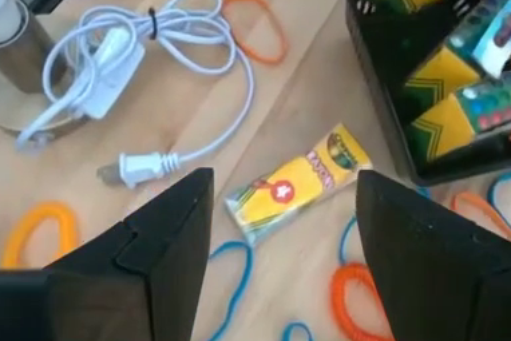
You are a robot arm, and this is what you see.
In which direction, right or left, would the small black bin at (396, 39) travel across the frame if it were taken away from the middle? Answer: right
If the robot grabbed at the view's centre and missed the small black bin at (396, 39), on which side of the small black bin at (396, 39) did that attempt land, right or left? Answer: left
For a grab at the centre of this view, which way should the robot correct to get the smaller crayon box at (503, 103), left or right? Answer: right
